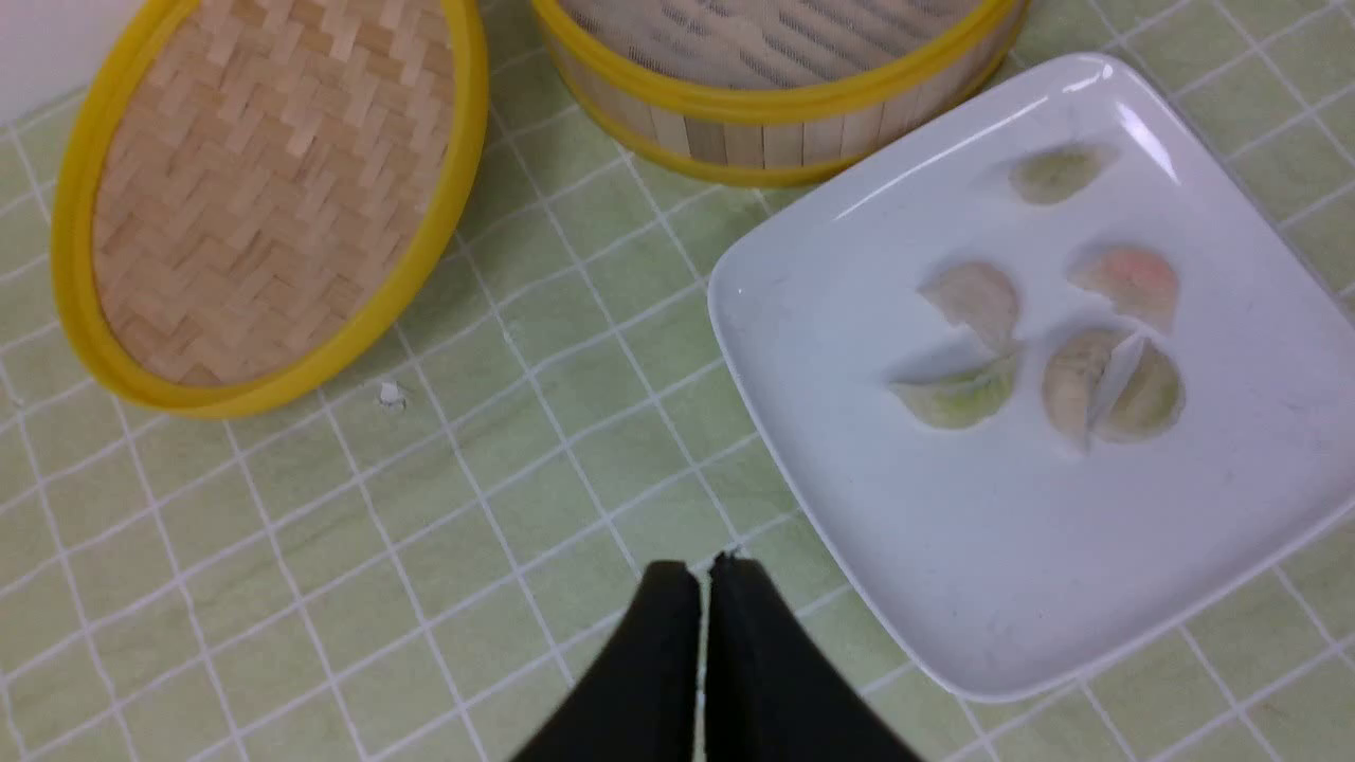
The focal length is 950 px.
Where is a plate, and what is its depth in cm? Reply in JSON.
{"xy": [1028, 554], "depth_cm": 41.0}
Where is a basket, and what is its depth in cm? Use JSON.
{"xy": [279, 135], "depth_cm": 49.2}
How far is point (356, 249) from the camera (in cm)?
44.2
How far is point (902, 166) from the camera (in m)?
0.454
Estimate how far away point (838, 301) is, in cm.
44.8
